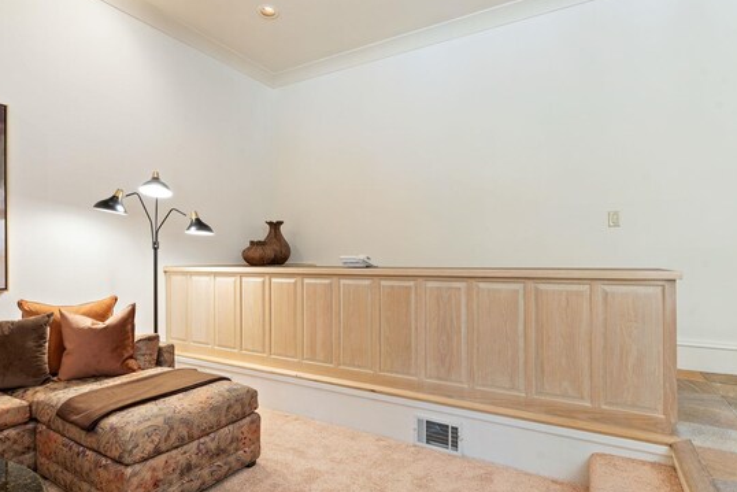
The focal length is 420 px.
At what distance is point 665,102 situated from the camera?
10.3ft

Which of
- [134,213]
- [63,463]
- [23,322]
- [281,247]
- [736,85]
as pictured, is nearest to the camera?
[63,463]

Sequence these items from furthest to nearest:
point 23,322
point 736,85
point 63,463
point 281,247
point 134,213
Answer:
point 281,247, point 134,213, point 736,85, point 23,322, point 63,463

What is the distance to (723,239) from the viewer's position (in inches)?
117

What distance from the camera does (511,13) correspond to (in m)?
3.64

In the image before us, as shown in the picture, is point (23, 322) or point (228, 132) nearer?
point (23, 322)

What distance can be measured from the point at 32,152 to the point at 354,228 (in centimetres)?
265

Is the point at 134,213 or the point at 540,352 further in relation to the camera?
the point at 134,213

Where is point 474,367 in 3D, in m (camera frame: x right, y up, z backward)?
(0.63, -0.73, -2.50)

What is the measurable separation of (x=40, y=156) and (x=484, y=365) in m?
3.28

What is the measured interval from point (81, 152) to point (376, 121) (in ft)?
8.38

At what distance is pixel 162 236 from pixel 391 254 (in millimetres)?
2105

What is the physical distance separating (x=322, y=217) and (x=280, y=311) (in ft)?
5.13

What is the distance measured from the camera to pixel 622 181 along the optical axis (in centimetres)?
322

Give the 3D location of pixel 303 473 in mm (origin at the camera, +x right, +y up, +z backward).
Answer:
(-353, -1231, -2227)

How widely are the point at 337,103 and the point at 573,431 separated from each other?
367cm

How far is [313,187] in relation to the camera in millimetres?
4638

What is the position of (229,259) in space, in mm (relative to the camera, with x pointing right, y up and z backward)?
(-1463, -149, -4411)

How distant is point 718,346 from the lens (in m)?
2.98

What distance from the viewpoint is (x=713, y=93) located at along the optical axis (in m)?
3.01

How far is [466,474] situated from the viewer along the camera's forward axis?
88.4 inches

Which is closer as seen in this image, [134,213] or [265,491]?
[265,491]

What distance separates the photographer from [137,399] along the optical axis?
1.99 meters
